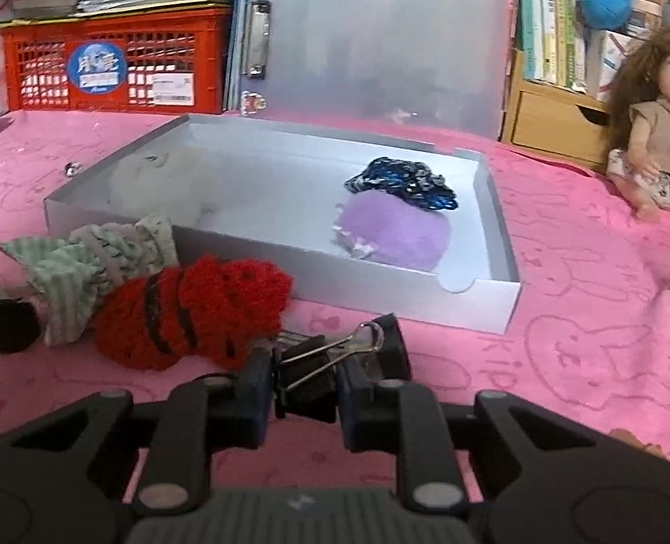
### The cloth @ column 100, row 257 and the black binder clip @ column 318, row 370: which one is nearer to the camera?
the black binder clip

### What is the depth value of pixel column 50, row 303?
around 18.0 cm

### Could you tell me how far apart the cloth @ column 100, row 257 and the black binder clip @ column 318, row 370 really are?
around 13.7 cm

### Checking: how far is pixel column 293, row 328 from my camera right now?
around 24.5 cm

